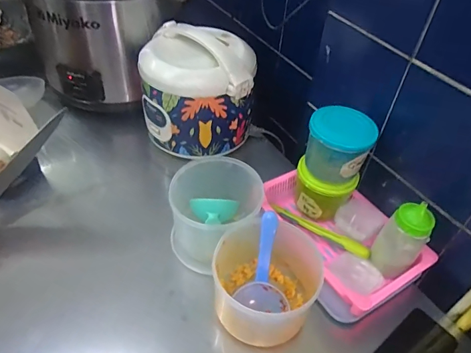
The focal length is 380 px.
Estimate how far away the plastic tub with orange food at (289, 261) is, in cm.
61.7
